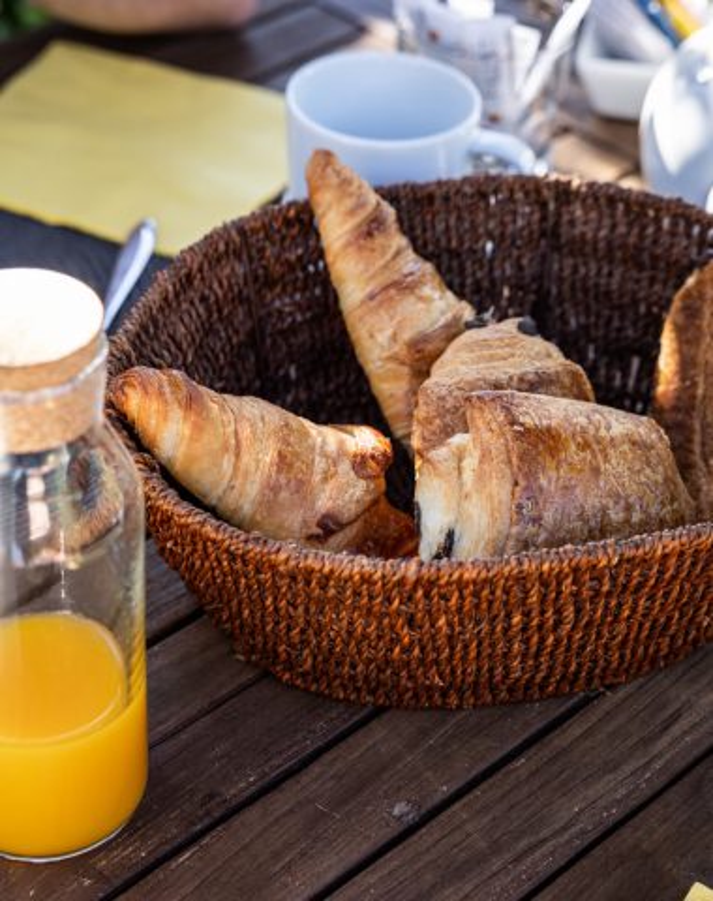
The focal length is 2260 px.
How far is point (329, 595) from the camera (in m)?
0.780
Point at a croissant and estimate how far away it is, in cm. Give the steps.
Position in the image: (269, 464)
Endpoints: (111, 389), (411, 532)
Size in pixels = √((411 − 111)² + (532 − 389)²) = 332 px
Physical size ≈ 12.1 cm
Depth = focal length × physical size / size in pixels = 2260 × 12.1 / 332 = 82.4 cm
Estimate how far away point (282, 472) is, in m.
0.822
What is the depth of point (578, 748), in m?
0.823
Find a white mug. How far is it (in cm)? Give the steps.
Position in the image: (391, 119)
Endpoints: (288, 106), (531, 151)
Size in pixels = √((531 − 288)² + (151 − 106)²) = 247 px
Physical size ≈ 11.4 cm
Depth = focal length × physical size / size in pixels = 2260 × 11.4 / 247 = 104.3 cm
